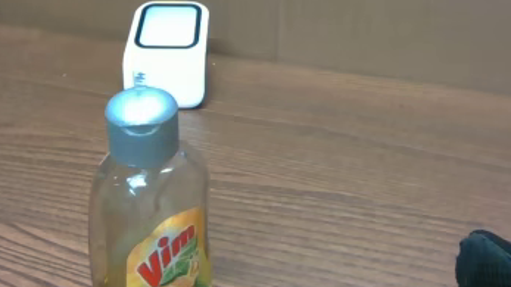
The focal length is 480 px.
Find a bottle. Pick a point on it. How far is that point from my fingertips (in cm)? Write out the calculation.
Where the fingertips would meet: pixel (229, 252), depth ≈ 9.5 cm
Bottle: pixel (150, 256), depth ≈ 21.9 cm
Forward = object depth - fingertip depth = 21.9 - 9.5 = 12.4 cm
Right of the fingertips ≈ -3.6 cm
Down from the fingertips ≈ 4.8 cm
Straight-line distance = √(forward² + right² + down²) = √(12.4² + (-3.6)² + 4.8²) = 13.8 cm
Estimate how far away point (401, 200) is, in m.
0.40
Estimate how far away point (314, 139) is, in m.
0.48
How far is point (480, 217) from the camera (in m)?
0.38
